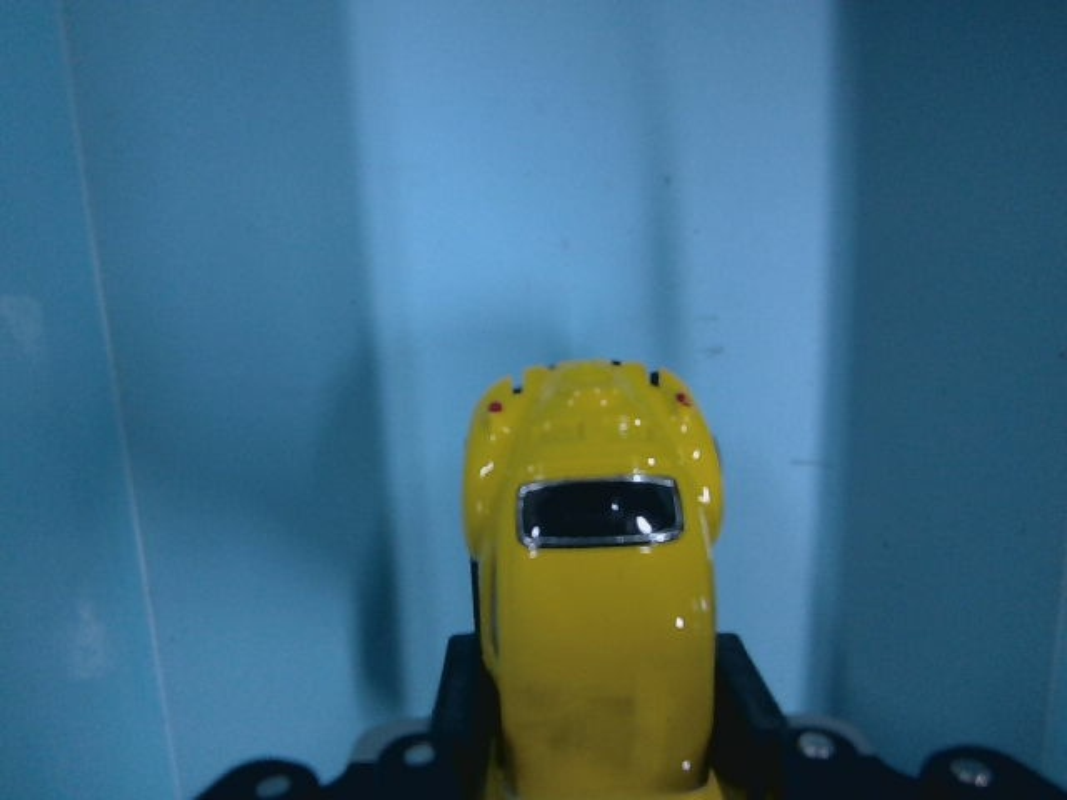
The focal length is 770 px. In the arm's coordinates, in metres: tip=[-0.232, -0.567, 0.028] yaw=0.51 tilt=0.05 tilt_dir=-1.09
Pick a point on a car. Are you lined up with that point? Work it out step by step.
Car: at (591, 474)
Where the gripper would land: (595, 684)
Offset right in the image ≈ -0.002 m
Offset up in the image ≈ 0.050 m
Image right, in the arm's axes = (cos(yaw), sin(yaw)) = (cos(0.51), sin(0.51)) = (0.873, 0.488)
Image up, in the arm's axes = (-sin(yaw), cos(yaw)) = (-0.488, 0.873)
Move = offset right × image right + offset up × image up = -0.002 × (0.873, 0.488) + 0.050 × (-0.488, 0.873) = (-0.026, 0.043) m
Goal = tip + move = (-0.232, -0.567) + (-0.026, 0.043) = (-0.258, -0.524) m
Length of the move = √((-0.026)² + 0.043²) = 0.050 m
Lined up (within 0.02 m)? 0.050 ≥ 0.02, so no
